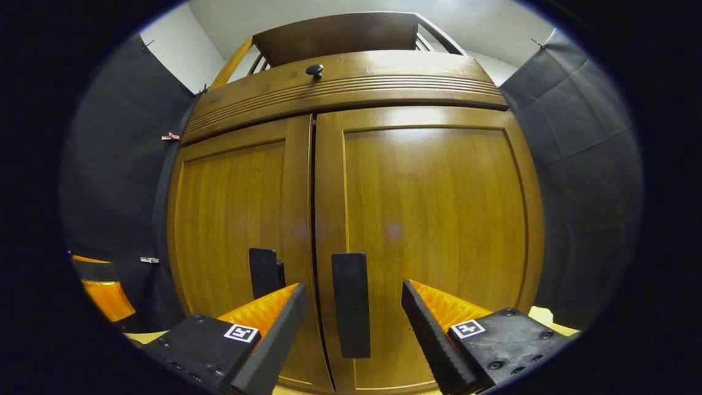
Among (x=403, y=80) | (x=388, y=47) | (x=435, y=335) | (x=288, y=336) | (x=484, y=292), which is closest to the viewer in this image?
(x=435, y=335)

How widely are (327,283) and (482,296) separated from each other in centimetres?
17.6

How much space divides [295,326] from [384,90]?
0.977 feet

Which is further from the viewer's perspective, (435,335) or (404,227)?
(404,227)

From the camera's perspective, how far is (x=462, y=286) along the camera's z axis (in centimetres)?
16.6

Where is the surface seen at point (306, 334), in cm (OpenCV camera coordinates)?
(-5.5, 19.2, 18.3)

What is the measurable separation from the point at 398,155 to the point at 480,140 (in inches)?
4.24

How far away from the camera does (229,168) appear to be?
0.233 meters

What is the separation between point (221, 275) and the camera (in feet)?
0.679

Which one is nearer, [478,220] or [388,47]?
[478,220]

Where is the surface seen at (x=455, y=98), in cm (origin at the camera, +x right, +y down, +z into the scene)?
(14.0, -14.9, 20.6)

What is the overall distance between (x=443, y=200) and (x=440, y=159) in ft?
0.165

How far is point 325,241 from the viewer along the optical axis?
0.197 metres

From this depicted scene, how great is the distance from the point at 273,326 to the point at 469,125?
0.284m

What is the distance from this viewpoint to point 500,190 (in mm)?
178

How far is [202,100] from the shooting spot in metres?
0.279

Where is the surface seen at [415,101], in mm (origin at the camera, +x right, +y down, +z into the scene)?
(83, -137, 214)

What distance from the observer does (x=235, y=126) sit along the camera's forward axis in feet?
0.805

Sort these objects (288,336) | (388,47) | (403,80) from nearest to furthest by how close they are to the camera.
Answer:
(288,336) → (403,80) → (388,47)

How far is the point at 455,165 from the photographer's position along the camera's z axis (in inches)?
7.52

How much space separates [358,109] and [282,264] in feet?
0.755

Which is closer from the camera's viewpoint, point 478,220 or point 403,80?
point 478,220

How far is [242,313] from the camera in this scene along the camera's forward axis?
86 mm
